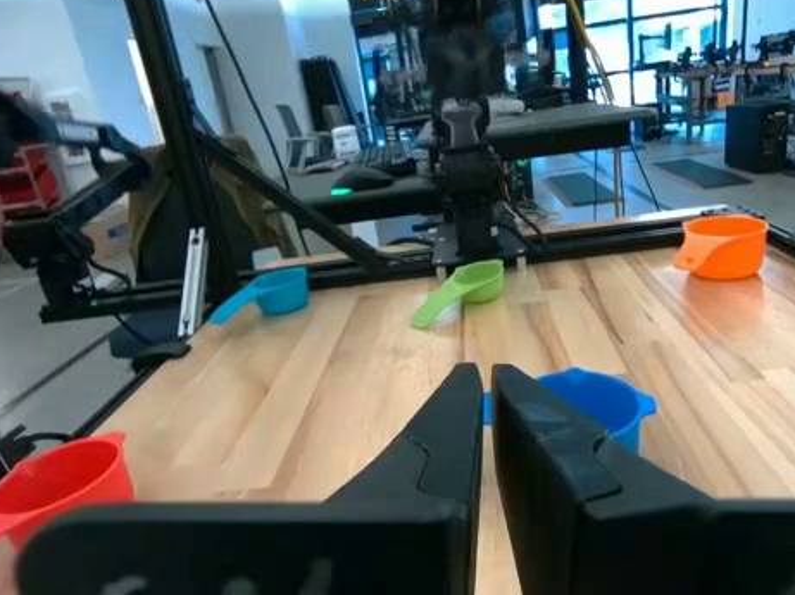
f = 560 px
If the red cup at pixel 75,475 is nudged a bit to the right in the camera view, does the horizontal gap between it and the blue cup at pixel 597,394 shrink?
yes

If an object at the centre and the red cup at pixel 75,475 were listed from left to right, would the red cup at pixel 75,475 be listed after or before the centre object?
before

